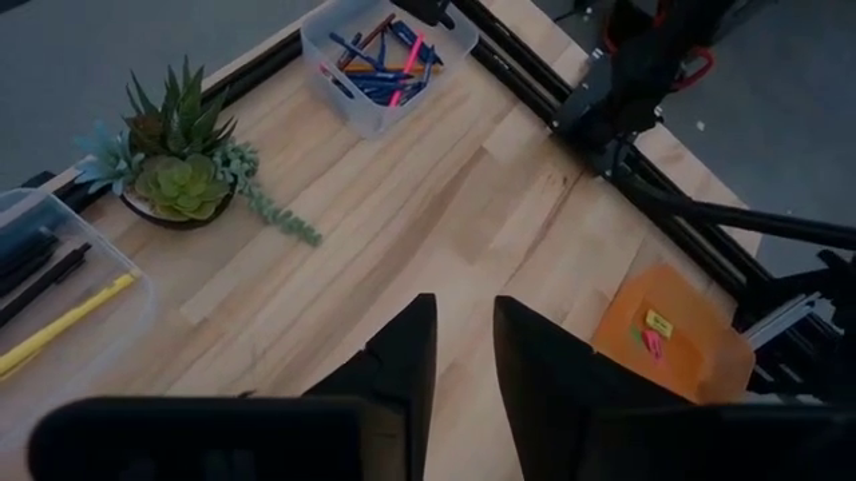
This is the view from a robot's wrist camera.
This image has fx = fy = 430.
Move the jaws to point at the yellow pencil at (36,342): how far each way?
343 millimetres left and 146 millimetres down
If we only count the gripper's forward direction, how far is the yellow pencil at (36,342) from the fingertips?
Approx. 214 millimetres
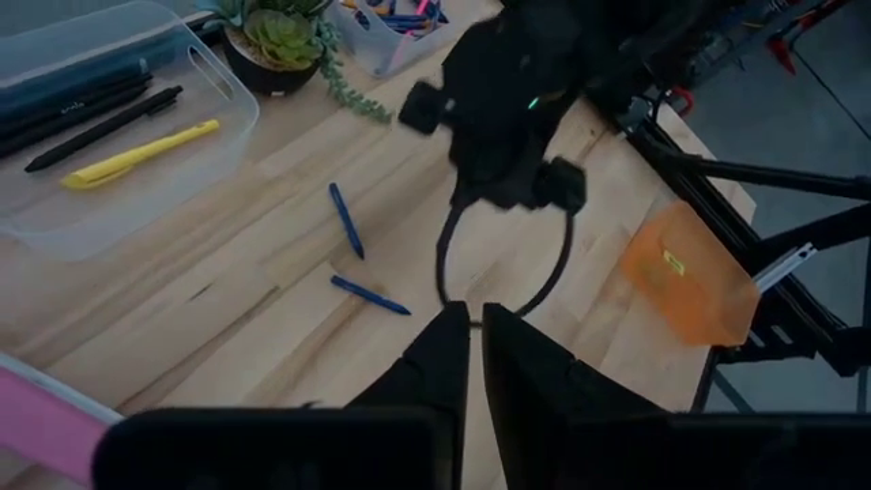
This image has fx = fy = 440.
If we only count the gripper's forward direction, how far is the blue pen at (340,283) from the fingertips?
Approx. 302 millimetres
